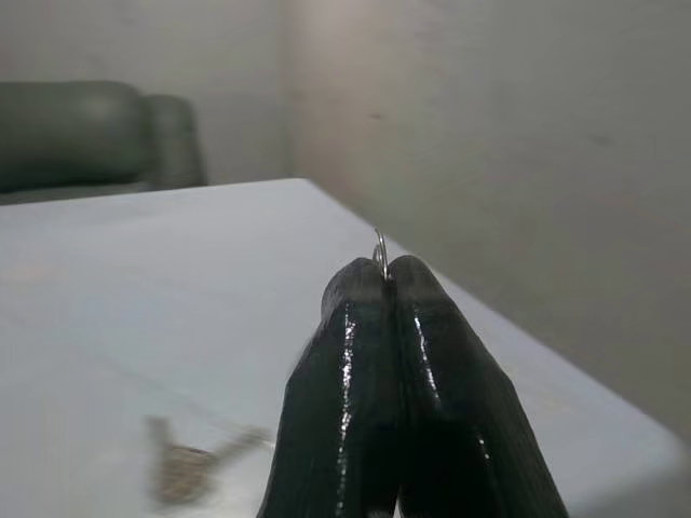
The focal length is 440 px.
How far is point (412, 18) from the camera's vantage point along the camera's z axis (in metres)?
0.833

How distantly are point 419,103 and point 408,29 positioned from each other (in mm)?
143

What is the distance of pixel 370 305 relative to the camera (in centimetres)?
7.3

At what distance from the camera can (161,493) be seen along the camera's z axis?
0.650ft

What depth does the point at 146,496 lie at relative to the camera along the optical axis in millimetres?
197

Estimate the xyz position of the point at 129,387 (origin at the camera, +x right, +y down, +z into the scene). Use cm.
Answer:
(-13.2, 8.3, 27.0)

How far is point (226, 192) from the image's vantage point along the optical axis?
2.666 feet

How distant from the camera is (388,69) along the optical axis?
0.922 metres

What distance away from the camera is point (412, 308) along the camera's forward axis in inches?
2.88

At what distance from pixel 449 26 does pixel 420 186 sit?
0.285m

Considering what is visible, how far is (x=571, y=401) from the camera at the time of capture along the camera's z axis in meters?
0.278

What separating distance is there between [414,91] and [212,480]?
79.4 cm

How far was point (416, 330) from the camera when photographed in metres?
0.068

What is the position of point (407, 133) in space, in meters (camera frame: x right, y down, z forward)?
(0.125, -0.238, 0.888)

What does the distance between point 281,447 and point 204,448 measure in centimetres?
18.8

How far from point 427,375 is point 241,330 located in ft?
0.945

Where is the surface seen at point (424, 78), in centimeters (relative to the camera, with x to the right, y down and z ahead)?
(14.8, -32.3, 82.3)

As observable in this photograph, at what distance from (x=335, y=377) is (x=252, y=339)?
273 millimetres
